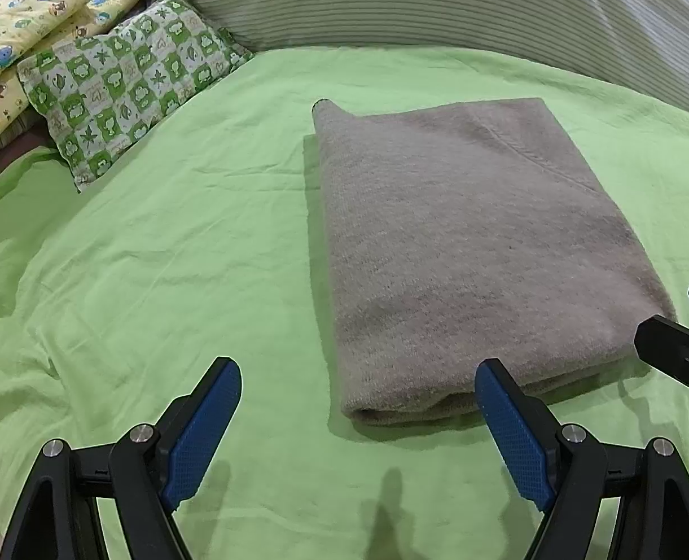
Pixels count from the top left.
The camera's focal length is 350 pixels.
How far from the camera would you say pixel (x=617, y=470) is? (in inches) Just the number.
2.2
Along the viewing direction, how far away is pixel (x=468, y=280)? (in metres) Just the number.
0.178
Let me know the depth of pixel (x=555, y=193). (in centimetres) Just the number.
20.3
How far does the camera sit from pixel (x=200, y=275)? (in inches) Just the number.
10.3
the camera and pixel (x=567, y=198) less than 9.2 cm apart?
No
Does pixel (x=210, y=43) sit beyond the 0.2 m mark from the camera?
Yes
